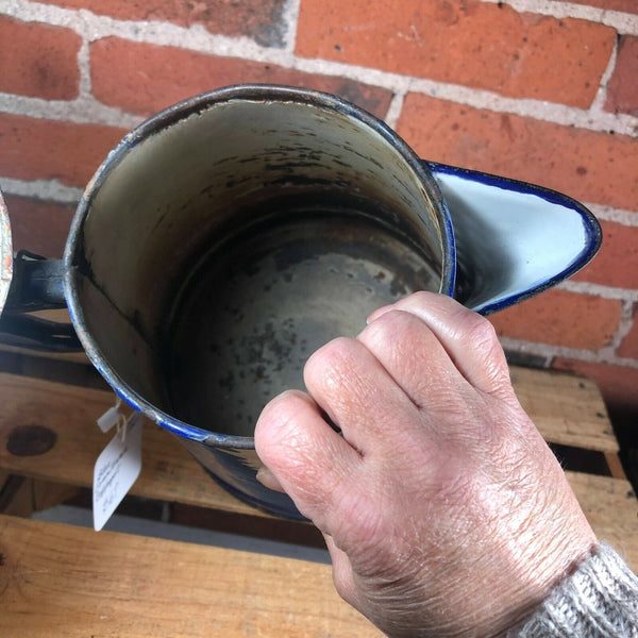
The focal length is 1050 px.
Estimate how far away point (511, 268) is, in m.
0.631
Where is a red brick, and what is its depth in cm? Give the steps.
Pixel: (199, 76)
Edges: (93, 69), (390, 93)
Size in the image = √((390 - 93)² + (93 - 69)²) = 298 px
Real size ≈ 21.5 cm
Depth = focal length · real size / size in the image = 1050 · 21.5 / 298 = 75.8 cm
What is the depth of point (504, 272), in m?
0.635
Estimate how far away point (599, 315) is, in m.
0.861
